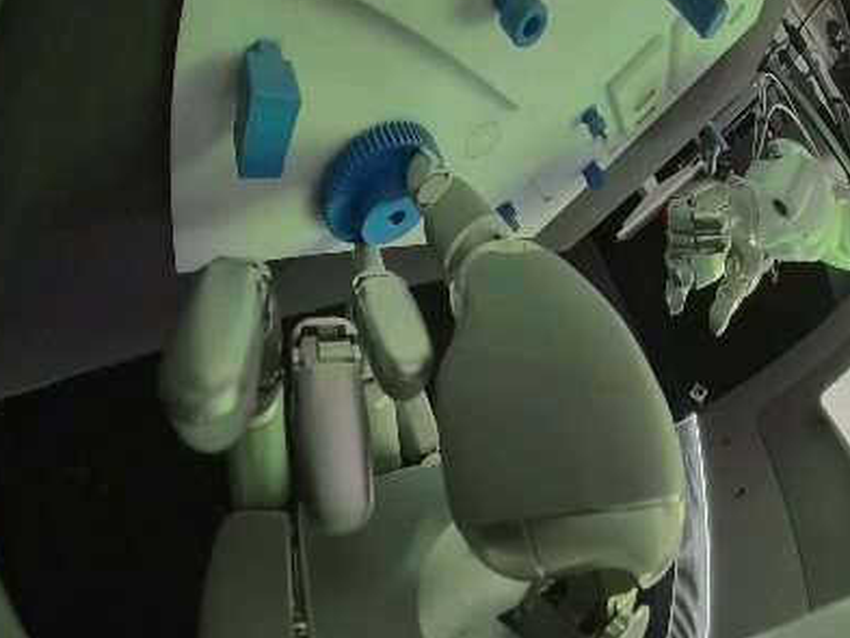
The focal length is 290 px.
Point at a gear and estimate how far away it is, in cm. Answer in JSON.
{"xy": [379, 178], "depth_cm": 11.2}
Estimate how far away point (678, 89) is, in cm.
21.2
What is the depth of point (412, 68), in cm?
9.3
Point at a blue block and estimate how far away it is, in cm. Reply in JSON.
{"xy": [264, 104], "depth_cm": 5.1}
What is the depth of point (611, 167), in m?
0.331
